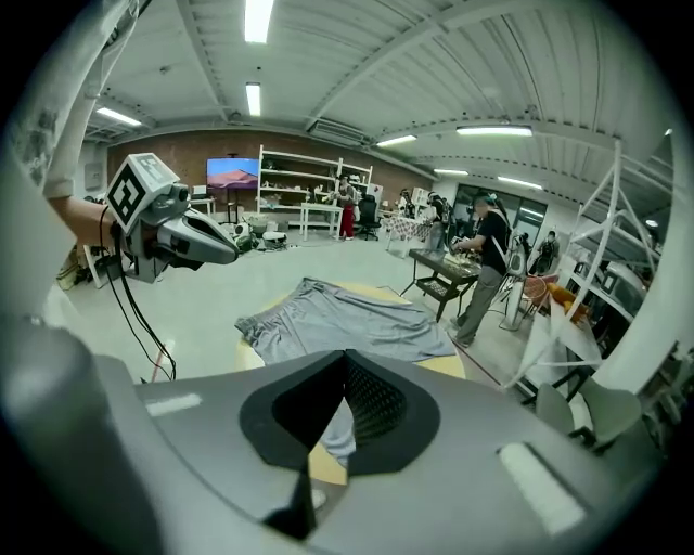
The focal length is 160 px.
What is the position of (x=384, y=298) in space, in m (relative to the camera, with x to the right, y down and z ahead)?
(0.140, 0.103, 0.606)

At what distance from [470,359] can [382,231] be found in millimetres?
4784

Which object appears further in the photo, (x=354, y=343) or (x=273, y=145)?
(x=273, y=145)

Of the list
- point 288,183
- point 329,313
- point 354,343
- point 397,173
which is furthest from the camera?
point 397,173

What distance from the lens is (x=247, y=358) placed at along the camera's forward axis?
30.9cm

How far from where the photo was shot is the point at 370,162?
183.46 inches

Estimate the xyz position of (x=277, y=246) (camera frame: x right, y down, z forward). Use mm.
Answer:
(-1252, -442, 2789)

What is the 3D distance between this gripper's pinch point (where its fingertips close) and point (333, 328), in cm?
34.1

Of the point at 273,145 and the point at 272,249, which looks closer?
the point at 272,249

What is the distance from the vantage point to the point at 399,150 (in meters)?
4.423

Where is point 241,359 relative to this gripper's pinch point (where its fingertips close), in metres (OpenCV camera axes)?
(-0.228, 0.143, 0.196)

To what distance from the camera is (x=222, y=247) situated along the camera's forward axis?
17.4cm

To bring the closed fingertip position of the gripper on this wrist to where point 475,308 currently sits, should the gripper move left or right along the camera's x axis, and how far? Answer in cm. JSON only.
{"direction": "right", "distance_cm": 115.3}

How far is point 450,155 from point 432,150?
570 mm

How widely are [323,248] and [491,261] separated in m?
2.657

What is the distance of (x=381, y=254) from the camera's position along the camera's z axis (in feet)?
11.046

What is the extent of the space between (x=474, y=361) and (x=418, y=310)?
1.299 meters

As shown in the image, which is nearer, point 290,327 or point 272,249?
point 290,327

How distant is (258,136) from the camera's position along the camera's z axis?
315.6 centimetres

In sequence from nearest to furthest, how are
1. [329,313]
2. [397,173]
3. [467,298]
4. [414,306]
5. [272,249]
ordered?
[329,313] < [414,306] < [467,298] < [272,249] < [397,173]

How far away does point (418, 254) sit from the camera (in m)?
1.498

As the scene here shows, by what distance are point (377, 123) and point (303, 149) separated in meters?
2.055

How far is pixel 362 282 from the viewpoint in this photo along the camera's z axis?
220.6 centimetres

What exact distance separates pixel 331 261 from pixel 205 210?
3584 mm

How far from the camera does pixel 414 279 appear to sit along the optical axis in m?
1.706

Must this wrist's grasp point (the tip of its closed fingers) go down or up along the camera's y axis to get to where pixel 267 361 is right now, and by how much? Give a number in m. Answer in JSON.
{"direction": "down", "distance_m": 0.143}

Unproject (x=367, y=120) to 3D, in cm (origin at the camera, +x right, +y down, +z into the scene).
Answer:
(45.2, -343.9, 296.3)
